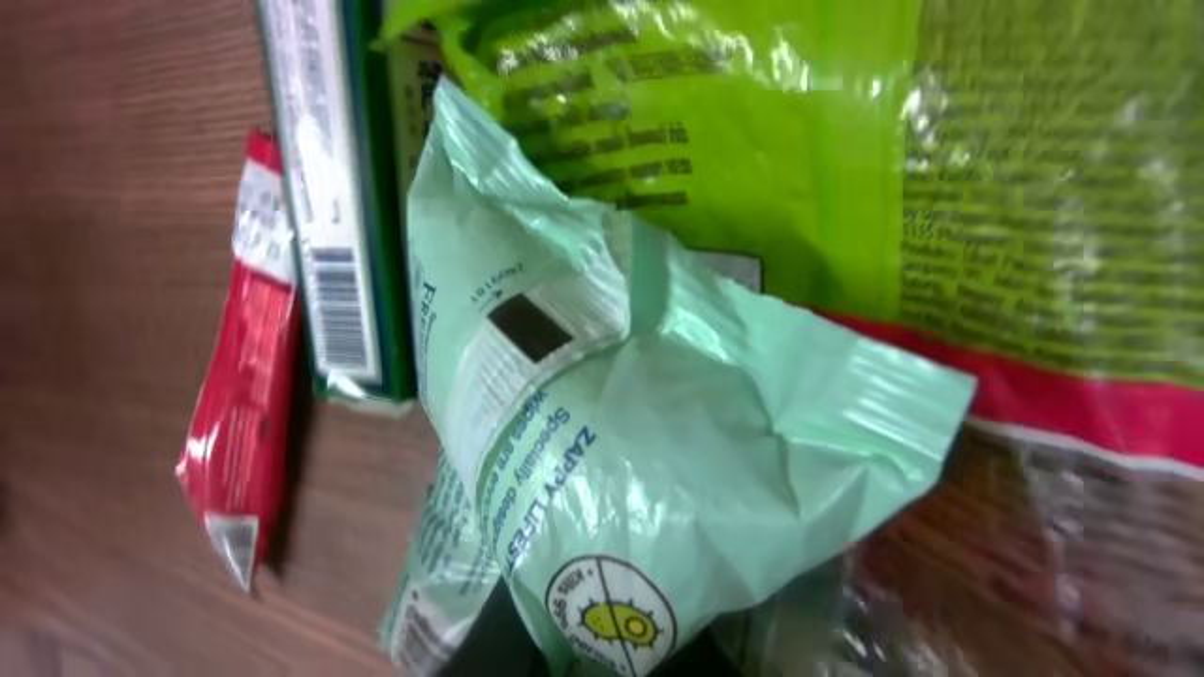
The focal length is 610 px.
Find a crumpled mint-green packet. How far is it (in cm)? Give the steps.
Pixel: (621, 414)
Opposite edges: (512, 593), (701, 259)
Size in the image = sqrt((701 - 512)^2 + (593 - 259)^2) = 384 px
Actual size ≈ 4.4 cm
Depth = focal length * actual size / size in the image = 610 * 4.4 / 384 = 7.0 cm
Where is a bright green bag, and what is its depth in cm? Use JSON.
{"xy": [791, 170], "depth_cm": 8.0}
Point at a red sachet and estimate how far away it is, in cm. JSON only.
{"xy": [241, 395], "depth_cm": 17.0}
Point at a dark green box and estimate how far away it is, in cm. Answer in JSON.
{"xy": [339, 207], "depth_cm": 11.0}
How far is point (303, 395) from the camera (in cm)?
18.2
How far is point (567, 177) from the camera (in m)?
0.09
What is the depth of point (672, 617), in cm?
6.1
